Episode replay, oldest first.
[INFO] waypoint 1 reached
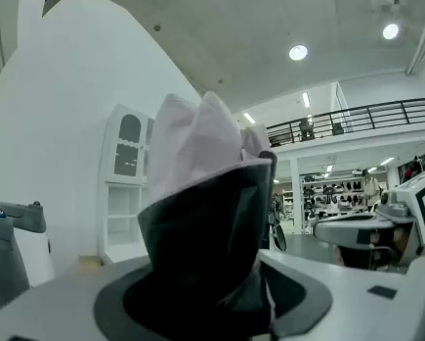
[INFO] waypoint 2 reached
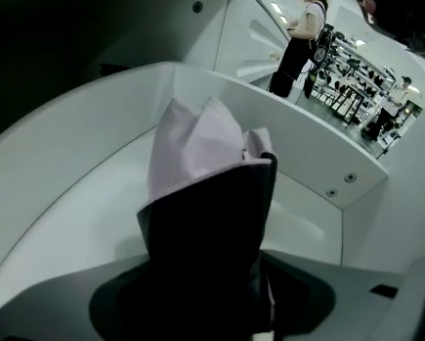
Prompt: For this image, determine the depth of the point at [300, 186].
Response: ~0.16 meters

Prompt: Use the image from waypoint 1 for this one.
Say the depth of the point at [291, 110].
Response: ~5.35 meters

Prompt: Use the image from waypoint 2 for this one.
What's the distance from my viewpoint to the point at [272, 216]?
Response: ~0.14 meters

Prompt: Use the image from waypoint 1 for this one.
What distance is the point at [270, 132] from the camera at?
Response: ~4.74 meters

